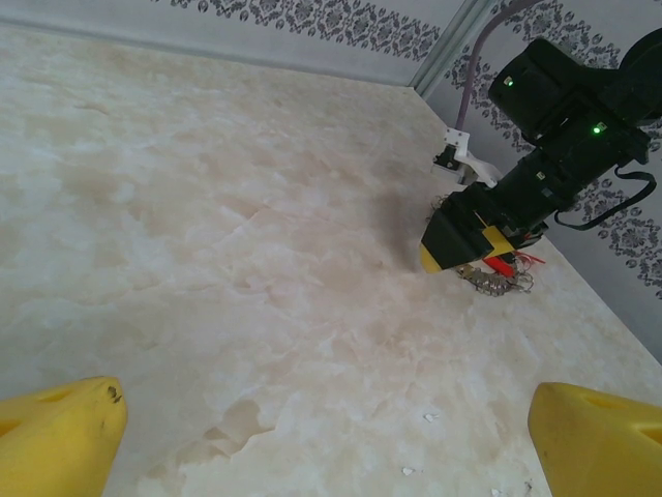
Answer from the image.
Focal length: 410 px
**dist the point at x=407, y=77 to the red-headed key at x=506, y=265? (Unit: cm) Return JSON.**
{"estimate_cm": 48.6}

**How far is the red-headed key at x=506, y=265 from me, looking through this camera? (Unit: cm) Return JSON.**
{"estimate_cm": 51.3}

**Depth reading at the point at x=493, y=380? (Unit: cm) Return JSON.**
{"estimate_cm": 39.3}

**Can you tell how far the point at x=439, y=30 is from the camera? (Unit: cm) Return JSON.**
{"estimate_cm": 76.4}

